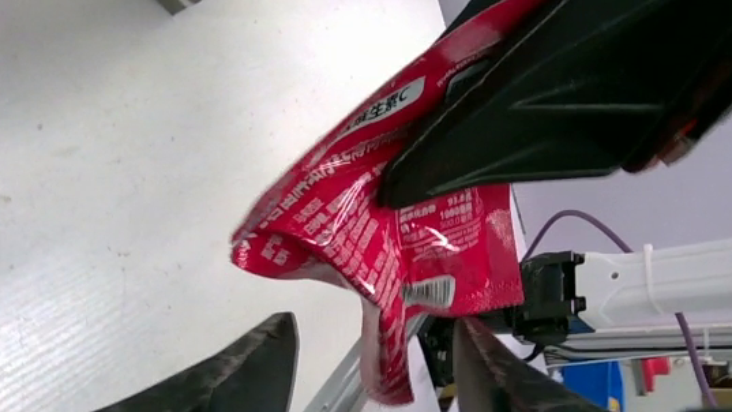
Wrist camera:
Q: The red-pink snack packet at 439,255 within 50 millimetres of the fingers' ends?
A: Yes
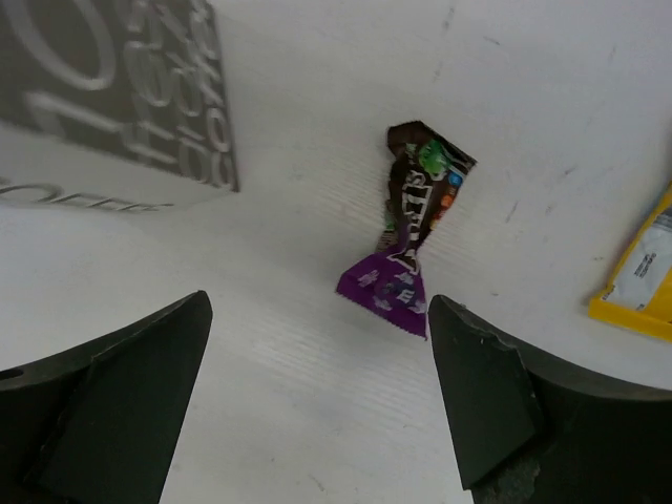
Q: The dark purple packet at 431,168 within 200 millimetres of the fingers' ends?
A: Yes
